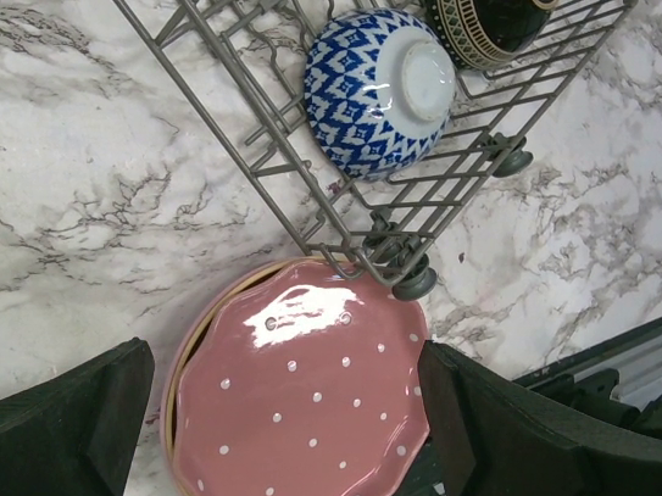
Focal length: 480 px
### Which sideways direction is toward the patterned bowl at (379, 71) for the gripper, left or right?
right

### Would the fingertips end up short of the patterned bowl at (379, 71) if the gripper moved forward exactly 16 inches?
no

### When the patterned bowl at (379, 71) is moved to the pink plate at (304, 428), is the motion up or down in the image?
down

